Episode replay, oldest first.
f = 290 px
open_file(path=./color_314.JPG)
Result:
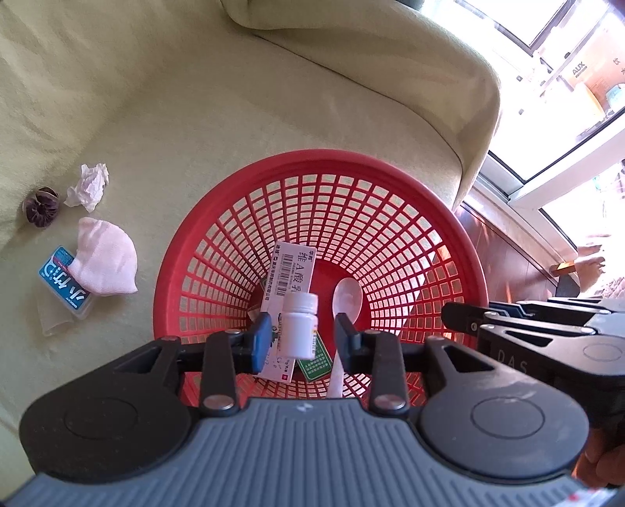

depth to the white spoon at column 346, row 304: 32.8 cm.
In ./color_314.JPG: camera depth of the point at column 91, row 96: 30.9 cm.
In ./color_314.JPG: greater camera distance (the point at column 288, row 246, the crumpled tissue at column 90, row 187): The crumpled tissue at column 90, row 187.
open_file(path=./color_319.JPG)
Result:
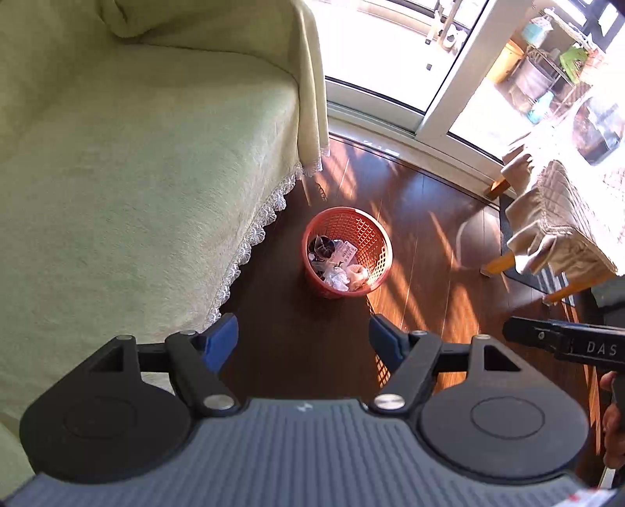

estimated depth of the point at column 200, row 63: 53.2 cm.
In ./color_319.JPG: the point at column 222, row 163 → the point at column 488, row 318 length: 91.1 cm.
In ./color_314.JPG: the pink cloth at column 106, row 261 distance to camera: 26.9 cm.
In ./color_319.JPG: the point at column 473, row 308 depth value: 81.9 cm.
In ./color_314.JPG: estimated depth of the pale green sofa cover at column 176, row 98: 40.0 cm.
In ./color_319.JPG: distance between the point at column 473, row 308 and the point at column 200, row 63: 103.7 cm.
